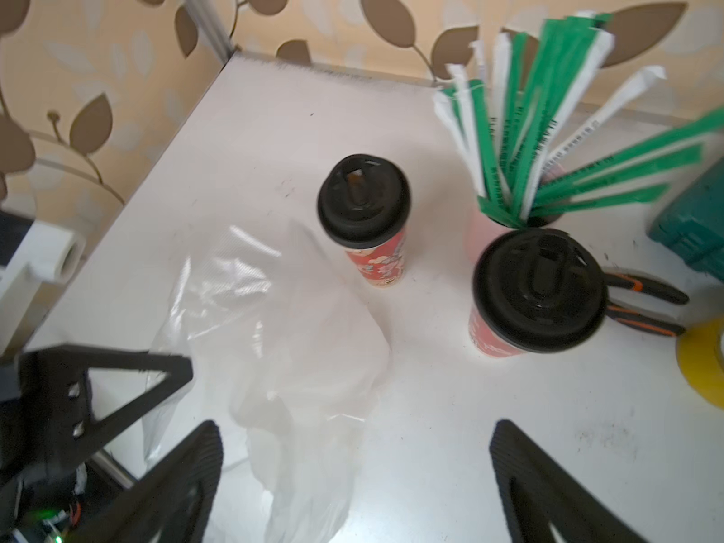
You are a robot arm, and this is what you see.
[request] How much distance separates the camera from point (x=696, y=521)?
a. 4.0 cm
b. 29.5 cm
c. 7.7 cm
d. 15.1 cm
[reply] b
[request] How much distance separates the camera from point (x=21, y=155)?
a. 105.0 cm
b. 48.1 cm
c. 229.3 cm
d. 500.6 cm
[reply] b
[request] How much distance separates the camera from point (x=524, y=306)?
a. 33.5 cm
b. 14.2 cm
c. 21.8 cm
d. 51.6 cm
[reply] c
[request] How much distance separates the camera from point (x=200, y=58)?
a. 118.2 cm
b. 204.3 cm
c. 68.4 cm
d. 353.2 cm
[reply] c
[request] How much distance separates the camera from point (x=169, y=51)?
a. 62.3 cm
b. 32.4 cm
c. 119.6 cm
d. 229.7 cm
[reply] a
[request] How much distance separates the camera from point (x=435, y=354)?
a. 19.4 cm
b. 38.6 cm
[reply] b
